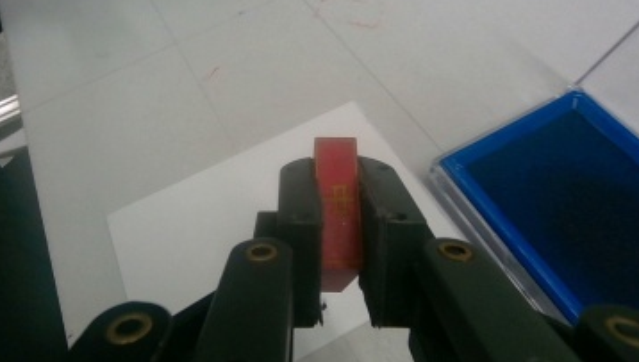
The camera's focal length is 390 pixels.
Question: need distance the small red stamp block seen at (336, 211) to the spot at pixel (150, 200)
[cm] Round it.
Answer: 14 cm

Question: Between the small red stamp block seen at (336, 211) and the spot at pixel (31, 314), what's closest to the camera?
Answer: the small red stamp block seen at (336, 211)

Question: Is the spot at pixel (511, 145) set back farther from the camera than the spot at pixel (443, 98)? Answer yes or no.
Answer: no

